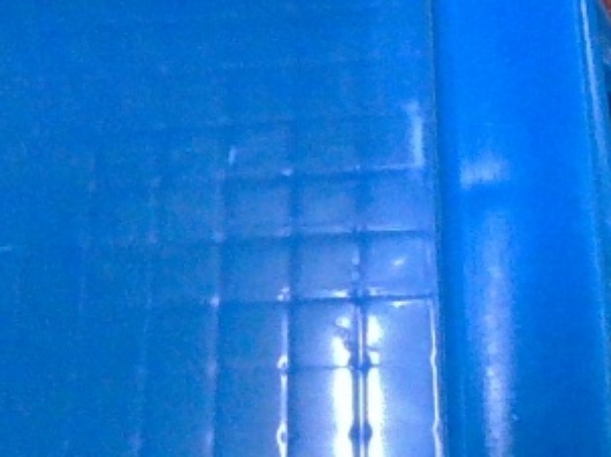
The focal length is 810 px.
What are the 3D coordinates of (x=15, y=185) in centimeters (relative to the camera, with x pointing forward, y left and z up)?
(28.0, 9.2, 1.3)

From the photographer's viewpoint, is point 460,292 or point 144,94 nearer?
point 460,292

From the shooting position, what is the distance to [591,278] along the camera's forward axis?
7.3cm

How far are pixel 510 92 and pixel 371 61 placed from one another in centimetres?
20.2

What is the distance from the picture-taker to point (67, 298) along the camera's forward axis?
0.260 metres

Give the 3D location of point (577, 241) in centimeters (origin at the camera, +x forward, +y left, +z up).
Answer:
(7.5, -2.6, -0.1)

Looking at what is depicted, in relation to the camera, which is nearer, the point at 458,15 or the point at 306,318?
the point at 458,15

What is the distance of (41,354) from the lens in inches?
9.97

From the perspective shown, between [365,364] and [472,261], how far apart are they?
0.519ft

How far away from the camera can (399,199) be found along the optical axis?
0.253 meters

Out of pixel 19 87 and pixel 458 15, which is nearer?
pixel 458 15

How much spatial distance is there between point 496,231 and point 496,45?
0.067 feet

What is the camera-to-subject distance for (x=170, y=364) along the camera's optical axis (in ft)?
0.799

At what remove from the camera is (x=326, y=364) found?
233mm

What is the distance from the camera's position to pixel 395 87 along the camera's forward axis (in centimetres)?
27.3

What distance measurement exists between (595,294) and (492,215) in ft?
0.041

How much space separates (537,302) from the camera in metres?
0.073

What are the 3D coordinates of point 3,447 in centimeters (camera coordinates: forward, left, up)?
(24.3, 8.6, -6.4)

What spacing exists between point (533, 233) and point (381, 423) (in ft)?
0.507

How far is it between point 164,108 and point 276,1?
2.14 inches

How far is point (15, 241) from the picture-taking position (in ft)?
0.890
